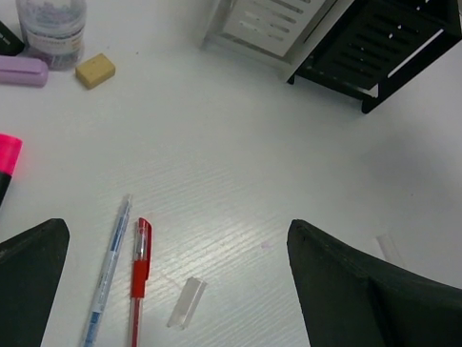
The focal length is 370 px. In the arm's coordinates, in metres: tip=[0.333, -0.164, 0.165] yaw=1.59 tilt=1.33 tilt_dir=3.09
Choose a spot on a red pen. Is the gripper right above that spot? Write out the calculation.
Red pen: at (142, 257)
Going straight down, the gripper lands at: (130, 291)
Error right in the image ~ 0.009 m
Error up in the image ~ 0.027 m
Image right, in the arm's axes = (cos(yaw), sin(yaw)) = (cos(1.59), sin(1.59)) = (-0.019, 1.000)
Image up, in the arm's axes = (-sin(yaw), cos(yaw)) = (-1.000, -0.019)
Move = error right * image right + error up * image up = 0.009 * (-0.019, 1.000) + 0.027 * (-1.000, -0.019) = (-0.027, 0.008) m
Goal = tip + move = (0.333, -0.164) + (-0.027, 0.008) = (0.306, -0.156) m
Length of the move = sqrt((-0.027)**2 + 0.008**2) = 0.028 m
Lined up (within 0.02 m)? 0.028 >= 0.02, so no
